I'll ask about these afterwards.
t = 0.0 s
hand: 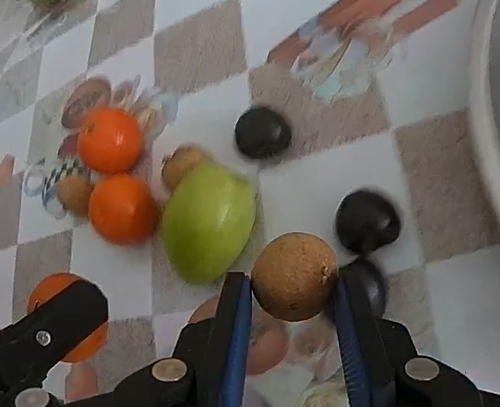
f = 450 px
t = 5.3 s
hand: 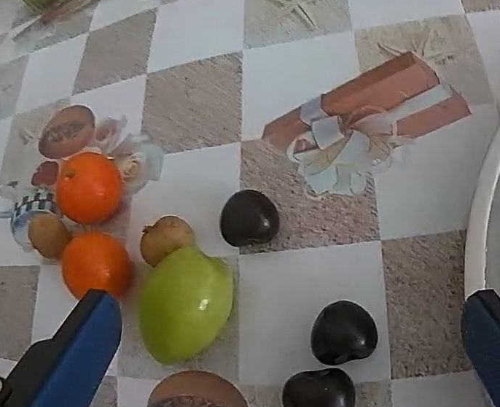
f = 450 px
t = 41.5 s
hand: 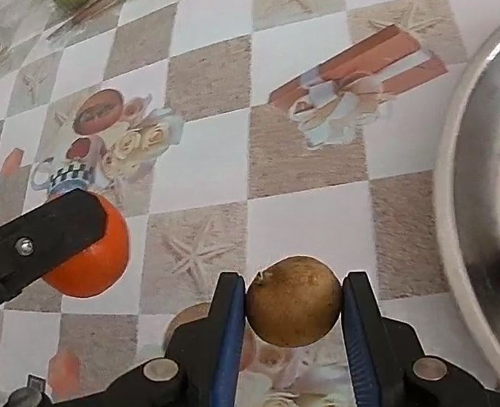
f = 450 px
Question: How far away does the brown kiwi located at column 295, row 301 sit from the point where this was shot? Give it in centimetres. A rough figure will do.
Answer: 11

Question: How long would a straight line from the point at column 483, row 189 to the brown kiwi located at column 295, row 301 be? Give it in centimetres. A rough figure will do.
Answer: 12

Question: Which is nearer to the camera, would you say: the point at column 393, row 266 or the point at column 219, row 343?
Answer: point at column 219, row 343

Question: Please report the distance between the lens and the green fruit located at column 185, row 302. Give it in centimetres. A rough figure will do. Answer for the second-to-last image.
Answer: 18

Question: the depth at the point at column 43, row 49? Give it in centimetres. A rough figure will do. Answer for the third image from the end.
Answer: 36

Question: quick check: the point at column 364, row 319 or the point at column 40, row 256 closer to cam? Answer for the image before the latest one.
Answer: point at column 364, row 319

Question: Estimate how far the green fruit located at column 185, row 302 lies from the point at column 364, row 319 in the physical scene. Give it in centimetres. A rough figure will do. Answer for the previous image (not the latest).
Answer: 7

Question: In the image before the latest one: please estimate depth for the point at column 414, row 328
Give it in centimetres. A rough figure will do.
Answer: 17

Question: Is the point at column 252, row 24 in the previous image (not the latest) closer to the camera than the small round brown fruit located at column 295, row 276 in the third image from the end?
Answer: nope

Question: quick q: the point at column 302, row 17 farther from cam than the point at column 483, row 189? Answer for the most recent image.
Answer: yep

